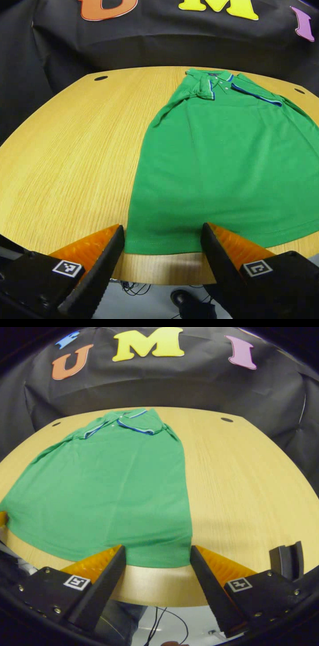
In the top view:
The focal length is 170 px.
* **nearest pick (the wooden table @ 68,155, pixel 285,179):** Pixel 285,179.
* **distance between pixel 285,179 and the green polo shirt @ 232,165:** 8.1 centimeters.
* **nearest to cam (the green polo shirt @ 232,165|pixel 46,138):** The green polo shirt @ 232,165.
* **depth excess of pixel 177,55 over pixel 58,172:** 33.5 centimeters.
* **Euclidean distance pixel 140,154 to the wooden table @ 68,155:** 12.2 centimeters.
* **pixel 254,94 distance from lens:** 33.6 centimeters.
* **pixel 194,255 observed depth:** 12.7 centimeters.
